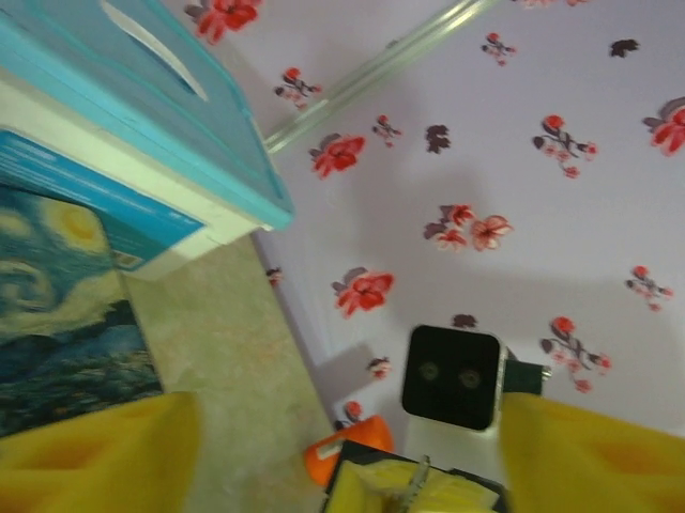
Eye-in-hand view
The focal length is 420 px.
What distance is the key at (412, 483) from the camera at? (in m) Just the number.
0.127
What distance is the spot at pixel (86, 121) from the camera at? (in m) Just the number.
0.252
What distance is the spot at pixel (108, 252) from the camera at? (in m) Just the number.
0.316
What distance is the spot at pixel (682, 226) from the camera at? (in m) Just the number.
0.634
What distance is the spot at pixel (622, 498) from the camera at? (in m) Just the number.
0.063
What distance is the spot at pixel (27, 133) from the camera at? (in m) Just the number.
0.254
